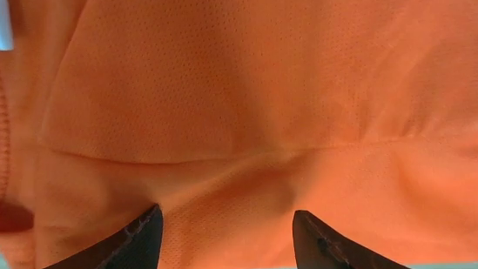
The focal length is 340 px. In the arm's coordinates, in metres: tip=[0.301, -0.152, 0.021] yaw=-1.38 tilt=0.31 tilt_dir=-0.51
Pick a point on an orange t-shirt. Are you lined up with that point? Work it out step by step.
Orange t-shirt: pixel (235, 94)
Where the gripper would land: (227, 204)
Gap right in the picture ≈ 0.004 m
Gap up in the picture ≈ 0.051 m
Picture right, in the arm's axes = (cos(yaw), sin(yaw)) = (cos(-1.38), sin(-1.38)) = (0.190, -0.982)
Picture up, in the arm's axes = (-sin(yaw), cos(yaw)) = (0.982, 0.190)
Move = gap right × picture right + gap up × picture up = 0.004 × (0.190, -0.982) + 0.051 × (0.982, 0.190) = (0.051, 0.006) m
New position = tip + move = (0.301, -0.152) + (0.051, 0.006) = (0.352, -0.146) m
Length of the move = √(0.051² + 0.006²) = 0.051 m
Lined up (within 0.02 m)? 0.051 ≥ 0.02, so no
